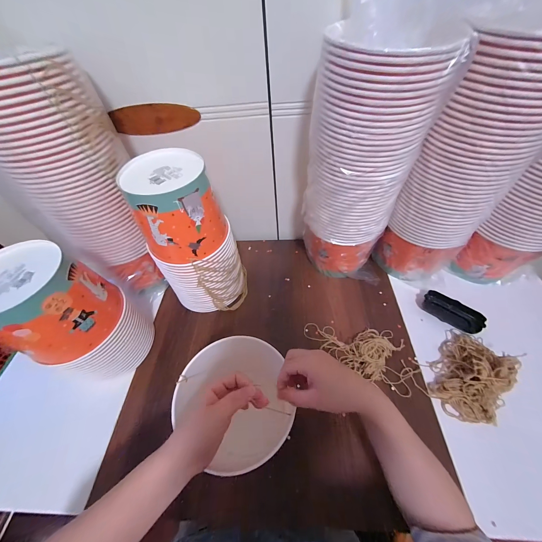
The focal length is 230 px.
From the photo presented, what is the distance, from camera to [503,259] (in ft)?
1.584

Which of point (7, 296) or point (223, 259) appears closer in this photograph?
point (7, 296)

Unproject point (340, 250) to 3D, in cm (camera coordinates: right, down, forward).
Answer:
(14.8, -4.4, 49.7)

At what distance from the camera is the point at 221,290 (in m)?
0.514

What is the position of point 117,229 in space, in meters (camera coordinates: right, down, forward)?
(-0.286, -0.078, 0.437)

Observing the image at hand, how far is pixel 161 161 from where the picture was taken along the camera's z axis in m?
0.390

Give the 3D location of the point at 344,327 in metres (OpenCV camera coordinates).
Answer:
(0.161, 0.124, 0.515)

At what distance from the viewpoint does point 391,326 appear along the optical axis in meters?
0.510

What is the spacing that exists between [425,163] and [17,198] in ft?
2.161

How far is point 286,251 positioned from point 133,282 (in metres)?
0.385

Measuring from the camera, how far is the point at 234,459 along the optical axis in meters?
0.381

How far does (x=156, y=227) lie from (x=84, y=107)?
7.80 inches

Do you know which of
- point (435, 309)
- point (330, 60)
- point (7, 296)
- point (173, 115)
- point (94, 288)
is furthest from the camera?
point (435, 309)

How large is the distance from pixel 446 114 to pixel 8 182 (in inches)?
25.44

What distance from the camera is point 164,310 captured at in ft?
1.861

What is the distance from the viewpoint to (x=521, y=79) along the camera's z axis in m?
0.256

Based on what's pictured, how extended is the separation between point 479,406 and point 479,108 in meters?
0.452

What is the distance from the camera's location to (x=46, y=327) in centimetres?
32.3

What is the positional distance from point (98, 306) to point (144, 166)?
0.782 ft

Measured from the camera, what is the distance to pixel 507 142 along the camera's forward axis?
30.2cm

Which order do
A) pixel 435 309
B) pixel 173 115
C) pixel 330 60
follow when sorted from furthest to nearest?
pixel 435 309 → pixel 173 115 → pixel 330 60

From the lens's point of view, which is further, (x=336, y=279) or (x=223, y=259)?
(x=336, y=279)

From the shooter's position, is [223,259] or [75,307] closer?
[75,307]
